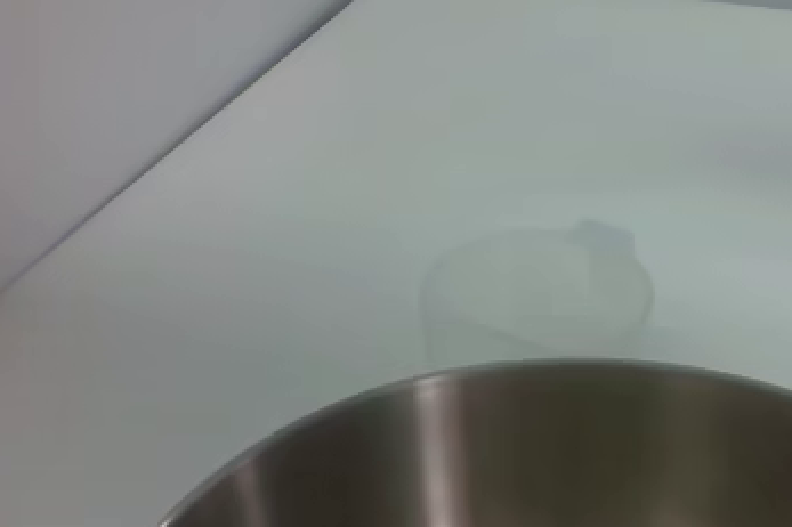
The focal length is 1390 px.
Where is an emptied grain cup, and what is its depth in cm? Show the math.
Pixel: (535, 293)
Opposite edges: (422, 302), (651, 284)
Apparent span = √((651 − 422)² + (302 − 284)²) = 230 px
Real span ≈ 9.3 cm
Depth = focal length × real span ÷ apparent span = 1390 × 9.3 ÷ 230 = 56.2 cm
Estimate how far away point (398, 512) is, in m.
0.376
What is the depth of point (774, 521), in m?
0.375
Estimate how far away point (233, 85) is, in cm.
71.6
